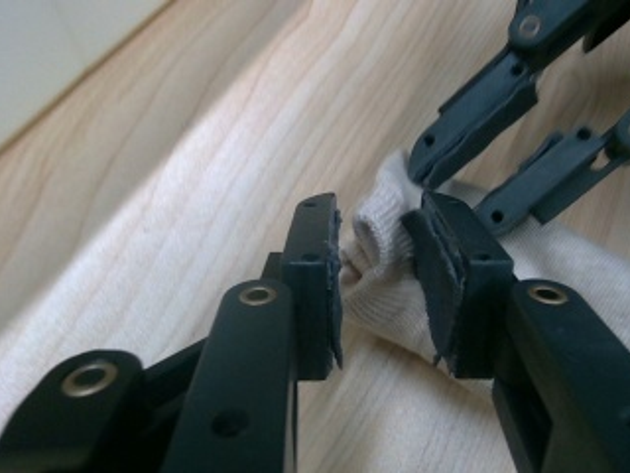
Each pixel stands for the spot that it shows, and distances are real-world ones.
Can you measure point (x=335, y=184) to point (x=436, y=442)?
3.4 in

Distance from point (x=436, y=367) to point (x=432, y=320)?
1.8 in

Given point (x=335, y=184) and point (x=432, y=320), return the one farther from the camera.
point (x=335, y=184)

Point (x=436, y=367) and point (x=377, y=304): which one is nearer to the camera?
point (x=377, y=304)

